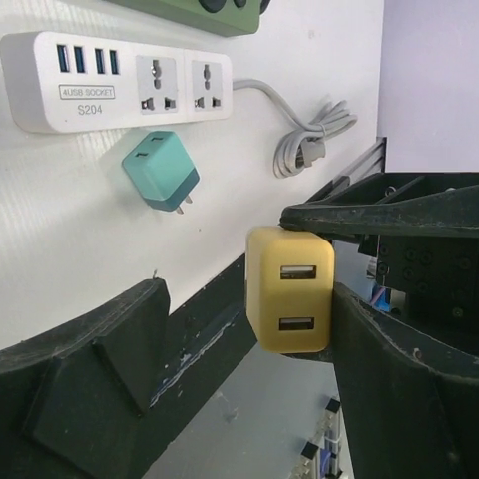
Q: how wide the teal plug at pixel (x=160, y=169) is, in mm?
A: 45
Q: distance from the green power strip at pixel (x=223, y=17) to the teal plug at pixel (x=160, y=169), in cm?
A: 12.4
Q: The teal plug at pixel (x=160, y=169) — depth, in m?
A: 0.272
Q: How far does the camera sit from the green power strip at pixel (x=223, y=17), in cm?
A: 28.8
